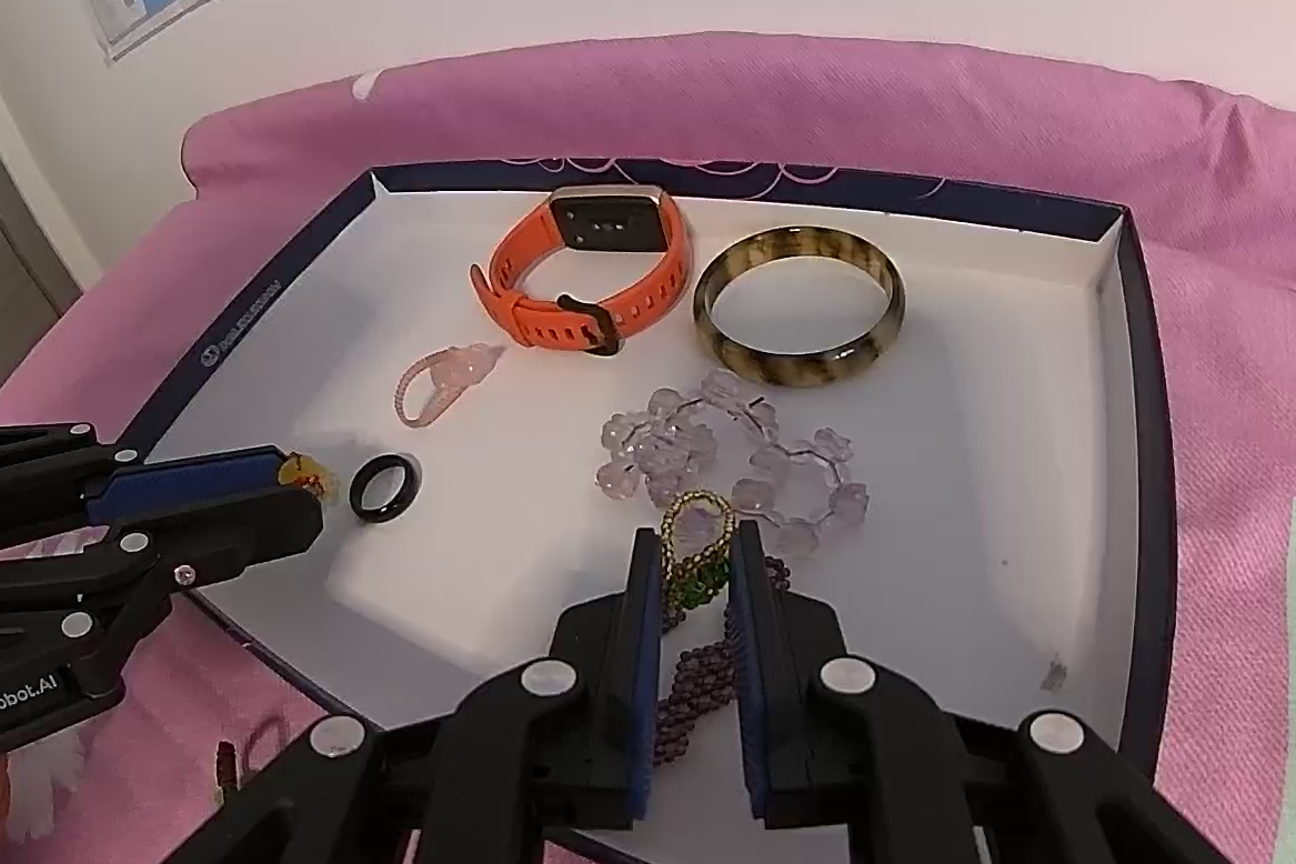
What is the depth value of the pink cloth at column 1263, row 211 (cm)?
Estimated at 18.7 centimeters.
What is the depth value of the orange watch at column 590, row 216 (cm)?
Estimated at 22.8 centimeters.
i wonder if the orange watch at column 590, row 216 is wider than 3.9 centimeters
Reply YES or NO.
YES
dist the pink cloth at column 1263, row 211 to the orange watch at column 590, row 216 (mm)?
It comes to 259 millimeters.
